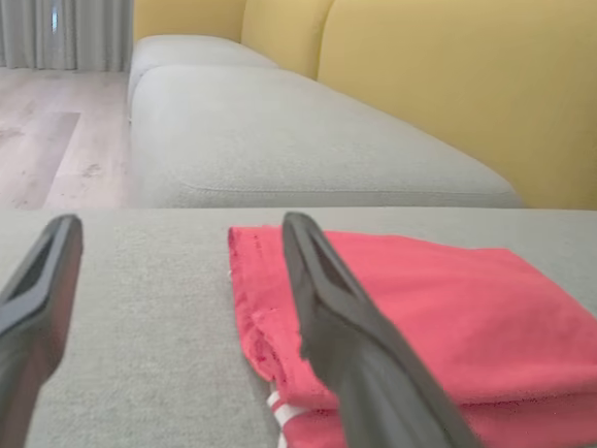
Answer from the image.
The point at <355, 144> appears at a camera distance of 82.0 cm.
The point at <527, 283> lies at roughly 34.2 cm from the camera.
The 3D distance between the garment near <448, 331> and the point at <213, 313> comes to 13.1 cm.
